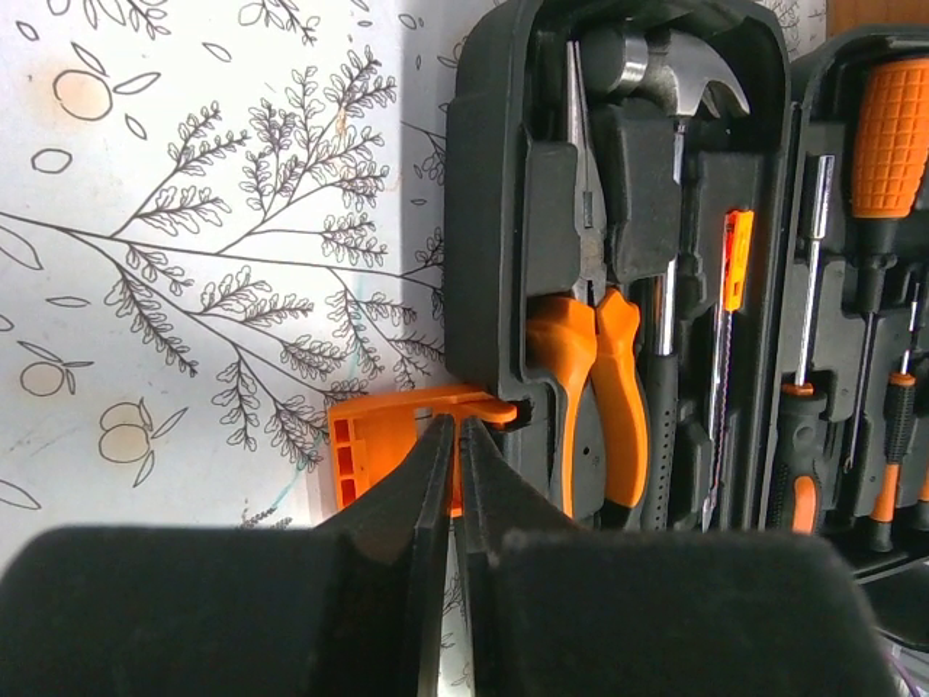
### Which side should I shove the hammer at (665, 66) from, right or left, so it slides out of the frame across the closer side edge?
left

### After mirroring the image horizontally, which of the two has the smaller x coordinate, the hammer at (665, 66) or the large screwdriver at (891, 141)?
the large screwdriver

